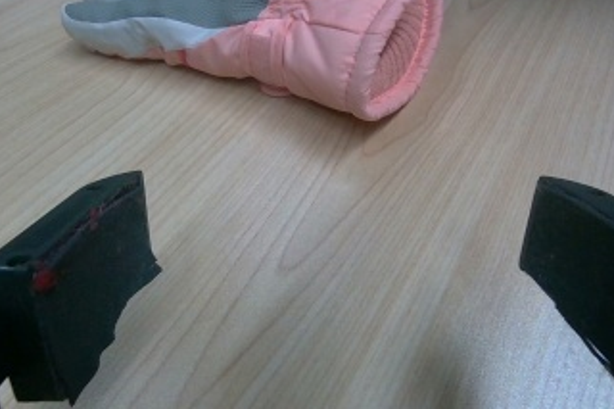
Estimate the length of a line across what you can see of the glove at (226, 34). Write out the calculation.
Actual size ≈ 18.9 cm
Edge pixels: (70, 34), (438, 34)
Size in the image = 438 − 70 = 368 px
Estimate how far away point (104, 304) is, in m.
0.078
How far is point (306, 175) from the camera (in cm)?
16.2
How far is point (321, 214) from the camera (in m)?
0.149
